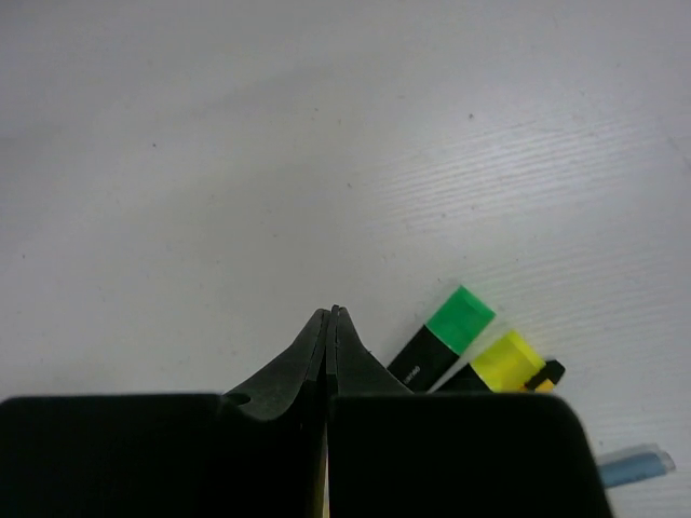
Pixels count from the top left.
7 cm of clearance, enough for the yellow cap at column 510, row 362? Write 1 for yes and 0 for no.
1
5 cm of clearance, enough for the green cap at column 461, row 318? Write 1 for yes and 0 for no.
1
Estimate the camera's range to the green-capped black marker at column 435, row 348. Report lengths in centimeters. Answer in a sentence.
The camera is separated from the green-capped black marker at column 435, row 348 by 24.4 cm.
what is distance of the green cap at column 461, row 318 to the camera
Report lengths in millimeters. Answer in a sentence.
The z-distance from the camera to the green cap at column 461, row 318 is 242 mm.
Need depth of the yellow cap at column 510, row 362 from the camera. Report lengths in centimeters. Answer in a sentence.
The range from the camera to the yellow cap at column 510, row 362 is 23.4 cm.
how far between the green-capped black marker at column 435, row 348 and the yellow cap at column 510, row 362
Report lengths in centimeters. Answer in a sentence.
The distance separating the green-capped black marker at column 435, row 348 and the yellow cap at column 510, row 362 is roughly 4.1 cm.
